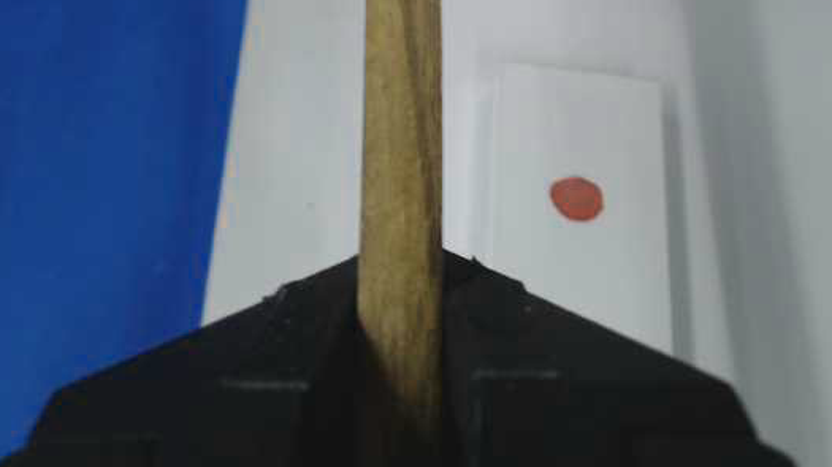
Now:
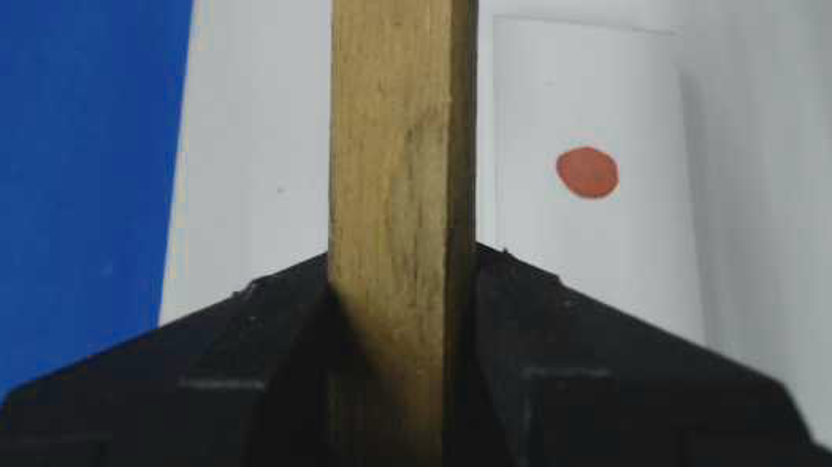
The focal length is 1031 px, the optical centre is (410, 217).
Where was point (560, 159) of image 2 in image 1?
[553, 186]
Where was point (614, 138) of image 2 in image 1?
[600, 170]
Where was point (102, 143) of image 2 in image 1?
[155, 161]
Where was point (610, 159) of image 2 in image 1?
[597, 187]
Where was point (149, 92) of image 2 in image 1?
[197, 118]
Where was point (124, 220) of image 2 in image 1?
[172, 229]
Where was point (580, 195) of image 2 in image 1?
[568, 218]
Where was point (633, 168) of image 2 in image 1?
[616, 197]
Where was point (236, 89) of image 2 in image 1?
[273, 117]
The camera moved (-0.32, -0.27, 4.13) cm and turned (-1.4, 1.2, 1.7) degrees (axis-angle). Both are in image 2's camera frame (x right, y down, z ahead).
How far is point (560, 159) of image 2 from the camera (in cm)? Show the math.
Match in image 1: (553, 186)
Lens distortion: small
Without the rotation = (553, 186) rotated by (1.4, -1.2, -1.7) degrees = (530, 157)
Disparity in x = 530 − 560 = -30 px
Pixels from centre = 530 − 410 = 120 px
Depth = (focal length × move right − pixels from centre × move ahead) ÷ disparity = (1031 × (-0.32) − 120 × 4.13) ÷ (-30) = (-329.92 − 495.6) ÷ (-30) = -825.52 ÷ (-30) = 27.5 cm
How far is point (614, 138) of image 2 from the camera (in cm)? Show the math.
Match in image 1: (600, 170)
Lens distortion: small
Without the rotation = (600, 170) rotated by (1.4, -1.2, -1.7) degrees = (576, 140)
Disparity in x = 576 − 614 = -38 px
Pixels from centre = 576 − 410 = 166 px
Depth = (focal length × move right − pixels from centre × move ahead) ÷ disparity = (1031 × (-0.32) − 166 × 4.13) ÷ (-38) = (-329.92 − 685.58) ÷ (-38) = -1015.5 ÷ (-38) = 26.7 cm
